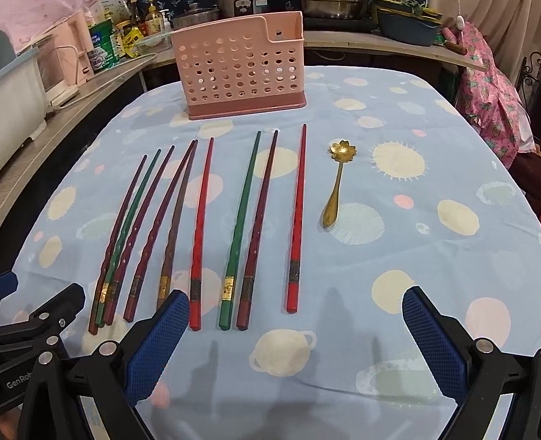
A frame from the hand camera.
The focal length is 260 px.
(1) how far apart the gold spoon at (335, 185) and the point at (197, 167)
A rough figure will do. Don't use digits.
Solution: Sixteen centimetres.
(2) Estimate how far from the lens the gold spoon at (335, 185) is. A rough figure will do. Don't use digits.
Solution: Twenty-five centimetres.
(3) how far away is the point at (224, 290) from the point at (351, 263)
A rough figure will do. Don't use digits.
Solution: Ten centimetres.
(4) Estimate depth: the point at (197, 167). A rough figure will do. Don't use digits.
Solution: Twenty-nine centimetres.
